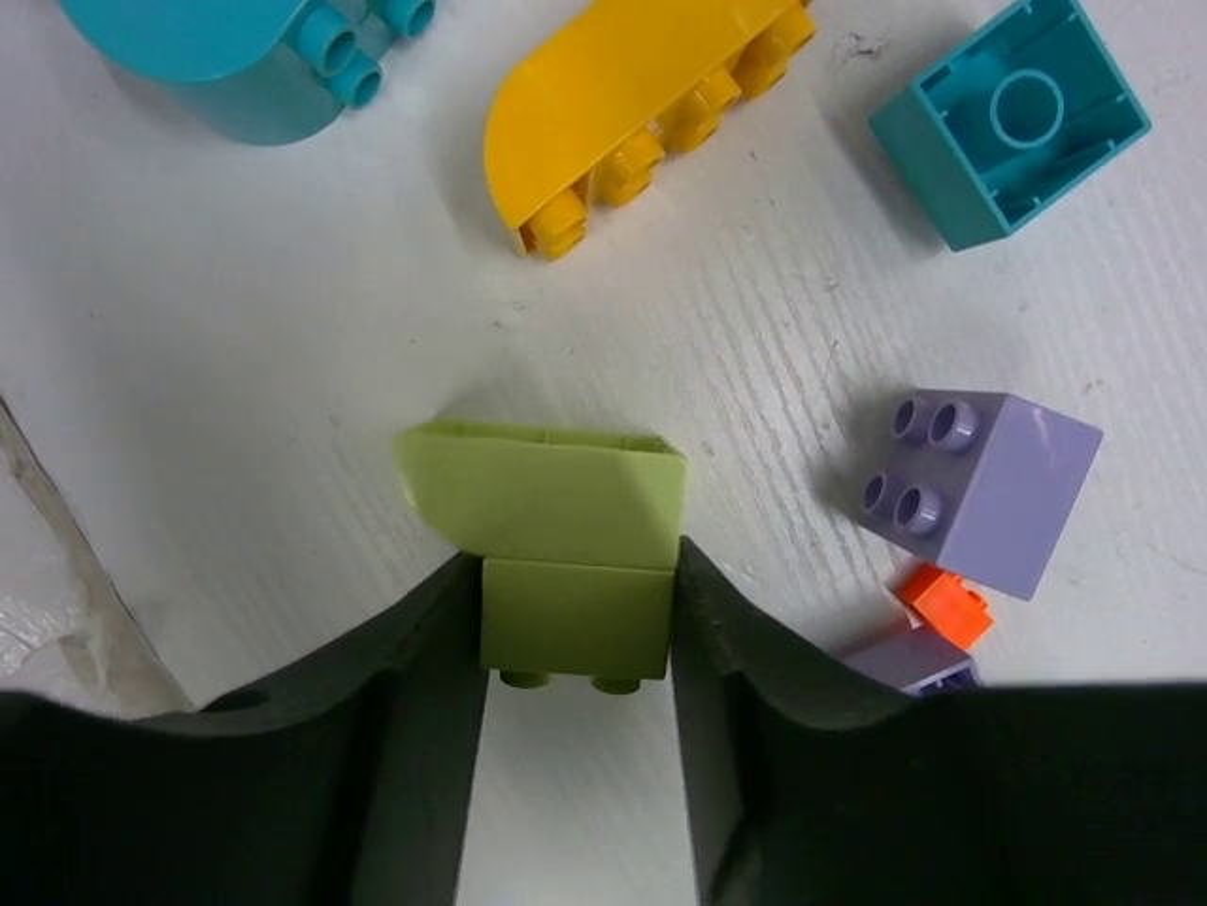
Find the distance between the lime green block seen at (x=513, y=491) and the purple lego block seen at (x=977, y=486). Report lengths in cm. No need to be exact. Somewhere around 8 centimetres.
Sanity check: how long is the lime green block seen at (x=513, y=491) really in cm? No need to be exact. It's about 5 centimetres long.
I'm curious how wide the purple lego block seen at (x=977, y=486) is. Report lengths in cm. No need to be exact. Just about 3 centimetres.
